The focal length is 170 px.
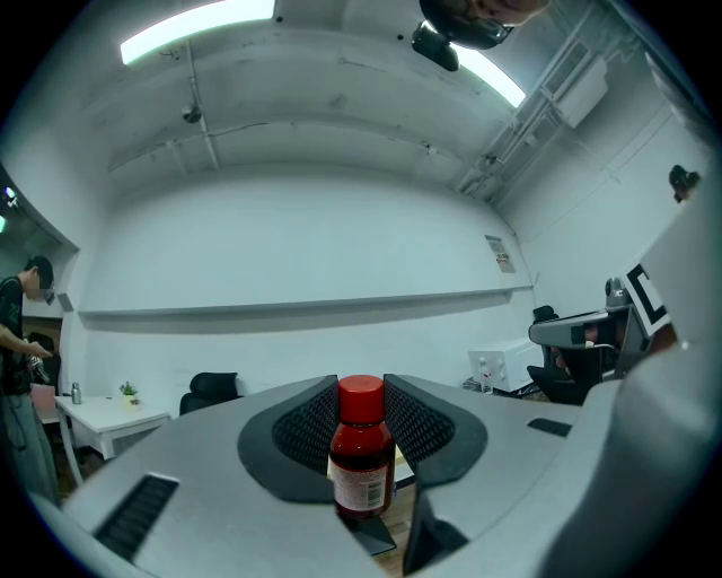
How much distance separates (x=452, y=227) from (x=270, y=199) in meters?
1.909

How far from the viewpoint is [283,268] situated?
3.626ft

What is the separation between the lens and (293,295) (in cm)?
105.2

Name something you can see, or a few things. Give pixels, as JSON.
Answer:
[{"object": "small dark red bottle", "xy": [361, 453]}]

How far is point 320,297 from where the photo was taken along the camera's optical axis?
1088 millimetres

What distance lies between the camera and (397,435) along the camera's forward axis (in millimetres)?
87

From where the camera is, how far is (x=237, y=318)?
1.056m

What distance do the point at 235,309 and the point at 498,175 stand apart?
354.3cm

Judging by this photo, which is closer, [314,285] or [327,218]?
[314,285]

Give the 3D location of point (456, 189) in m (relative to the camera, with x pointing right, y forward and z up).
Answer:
(1.398, 2.089, 1.500)

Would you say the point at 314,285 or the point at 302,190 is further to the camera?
the point at 302,190

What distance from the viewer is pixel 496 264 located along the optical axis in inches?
67.22

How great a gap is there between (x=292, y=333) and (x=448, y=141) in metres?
2.555

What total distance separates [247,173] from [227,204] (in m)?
0.517

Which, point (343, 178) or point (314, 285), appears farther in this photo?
point (343, 178)

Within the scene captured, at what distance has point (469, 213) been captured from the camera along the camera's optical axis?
198.7cm

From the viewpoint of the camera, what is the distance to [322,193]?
146.8cm

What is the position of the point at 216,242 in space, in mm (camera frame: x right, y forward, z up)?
(-1117, 1055, 379)
